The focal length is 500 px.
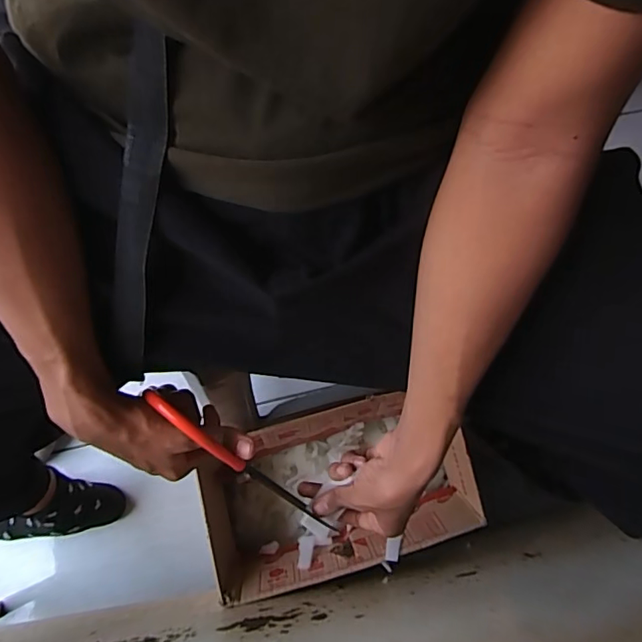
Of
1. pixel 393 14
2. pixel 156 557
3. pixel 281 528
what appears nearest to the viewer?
pixel 393 14

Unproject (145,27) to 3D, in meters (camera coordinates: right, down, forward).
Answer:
(-0.089, -0.148, 0.254)

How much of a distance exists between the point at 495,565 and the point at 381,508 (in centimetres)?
19.8

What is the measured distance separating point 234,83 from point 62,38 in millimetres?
107

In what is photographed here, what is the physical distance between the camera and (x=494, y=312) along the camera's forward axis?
298mm

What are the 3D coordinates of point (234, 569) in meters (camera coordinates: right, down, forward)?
(-0.098, 0.283, 0.572)

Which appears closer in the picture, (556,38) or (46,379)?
(556,38)

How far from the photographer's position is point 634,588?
13.73 inches

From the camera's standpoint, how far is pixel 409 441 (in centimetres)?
37.0

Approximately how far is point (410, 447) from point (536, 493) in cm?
54.0

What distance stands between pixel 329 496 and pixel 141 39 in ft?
1.215

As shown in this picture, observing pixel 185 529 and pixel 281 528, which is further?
pixel 185 529

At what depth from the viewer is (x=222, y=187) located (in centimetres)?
30.1

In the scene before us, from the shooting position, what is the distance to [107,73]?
0.280 m

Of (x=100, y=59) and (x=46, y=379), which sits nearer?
(x=100, y=59)

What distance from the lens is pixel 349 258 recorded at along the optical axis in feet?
1.093

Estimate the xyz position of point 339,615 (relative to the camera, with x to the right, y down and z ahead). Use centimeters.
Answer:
(1.7, 26.8, 45.8)

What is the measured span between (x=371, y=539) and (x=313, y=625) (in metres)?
0.152

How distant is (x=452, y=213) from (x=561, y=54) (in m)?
0.101

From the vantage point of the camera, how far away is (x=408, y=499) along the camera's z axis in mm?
384

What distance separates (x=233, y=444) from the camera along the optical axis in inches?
15.65

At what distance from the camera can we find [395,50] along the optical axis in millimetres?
210

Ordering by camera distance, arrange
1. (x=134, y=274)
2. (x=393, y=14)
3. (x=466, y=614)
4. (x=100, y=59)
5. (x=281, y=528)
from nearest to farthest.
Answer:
(x=393, y=14) → (x=100, y=59) → (x=134, y=274) → (x=466, y=614) → (x=281, y=528)
